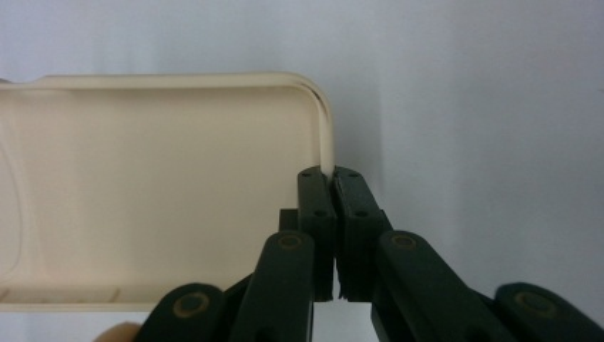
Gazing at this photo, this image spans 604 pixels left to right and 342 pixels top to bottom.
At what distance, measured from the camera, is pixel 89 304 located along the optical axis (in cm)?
12.1

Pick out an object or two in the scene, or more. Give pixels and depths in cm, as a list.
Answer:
- tray (155, 185): 12.2 cm

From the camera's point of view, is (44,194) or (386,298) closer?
(386,298)

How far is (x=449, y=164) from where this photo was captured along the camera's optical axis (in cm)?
12.8

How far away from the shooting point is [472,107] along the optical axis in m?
0.124

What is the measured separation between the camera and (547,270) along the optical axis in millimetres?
120

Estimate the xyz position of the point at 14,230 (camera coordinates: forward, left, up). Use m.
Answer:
(0.128, 0.120, -0.025)

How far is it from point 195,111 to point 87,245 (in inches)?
2.95

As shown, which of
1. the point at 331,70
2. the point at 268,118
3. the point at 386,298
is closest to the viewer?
the point at 386,298

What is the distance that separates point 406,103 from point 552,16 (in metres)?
0.059

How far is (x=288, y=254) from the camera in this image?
2.61 inches

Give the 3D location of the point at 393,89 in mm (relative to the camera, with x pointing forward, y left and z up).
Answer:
(132, -39, 35)

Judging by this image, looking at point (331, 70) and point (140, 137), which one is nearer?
point (140, 137)

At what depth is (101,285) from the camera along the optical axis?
0.430 feet

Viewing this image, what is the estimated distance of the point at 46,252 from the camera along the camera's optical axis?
0.428 ft

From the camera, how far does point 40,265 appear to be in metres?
0.132

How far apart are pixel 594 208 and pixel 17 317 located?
33.0cm

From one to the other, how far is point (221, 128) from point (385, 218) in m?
0.069
